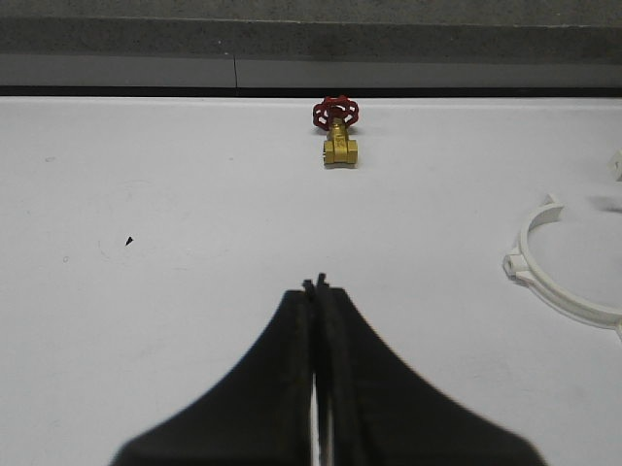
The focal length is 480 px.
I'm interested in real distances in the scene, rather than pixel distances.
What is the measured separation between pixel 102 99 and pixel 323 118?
26.3cm

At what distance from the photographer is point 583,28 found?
53.4 centimetres

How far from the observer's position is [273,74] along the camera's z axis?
1.879ft

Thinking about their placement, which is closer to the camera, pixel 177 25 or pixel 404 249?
pixel 404 249

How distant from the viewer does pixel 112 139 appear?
1.695 ft

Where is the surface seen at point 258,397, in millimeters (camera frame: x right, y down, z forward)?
(-8, 28, 72)

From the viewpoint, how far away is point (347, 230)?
43.8 centimetres

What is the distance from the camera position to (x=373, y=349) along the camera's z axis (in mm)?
89

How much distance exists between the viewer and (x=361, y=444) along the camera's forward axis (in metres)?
0.063

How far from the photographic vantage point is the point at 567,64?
1.903ft

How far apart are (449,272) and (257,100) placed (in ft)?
1.026

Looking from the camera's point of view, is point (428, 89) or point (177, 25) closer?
point (177, 25)

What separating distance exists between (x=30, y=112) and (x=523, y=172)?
54.7 cm

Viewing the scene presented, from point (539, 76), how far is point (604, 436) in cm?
43.0

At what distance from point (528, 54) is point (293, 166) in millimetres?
306

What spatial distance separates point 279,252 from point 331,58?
0.256 meters

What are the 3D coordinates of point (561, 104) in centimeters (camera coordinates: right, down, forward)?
(30.9, -13.3, 59.6)

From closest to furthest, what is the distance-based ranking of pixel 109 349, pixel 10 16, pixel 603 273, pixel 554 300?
pixel 109 349 → pixel 554 300 → pixel 603 273 → pixel 10 16

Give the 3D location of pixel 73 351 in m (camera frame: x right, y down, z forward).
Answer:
(-0.172, 0.101, 0.346)

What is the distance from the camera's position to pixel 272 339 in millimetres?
96

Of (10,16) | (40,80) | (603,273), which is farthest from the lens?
(40,80)

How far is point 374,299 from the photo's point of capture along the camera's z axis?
0.386 metres

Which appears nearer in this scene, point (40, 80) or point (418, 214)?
point (418, 214)
